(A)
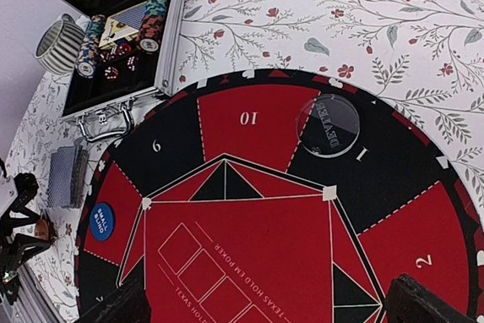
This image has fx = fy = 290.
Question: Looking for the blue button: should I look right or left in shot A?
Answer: Left

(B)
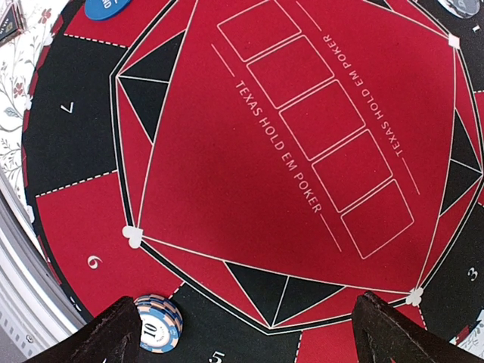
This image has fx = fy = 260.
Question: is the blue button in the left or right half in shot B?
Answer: Left

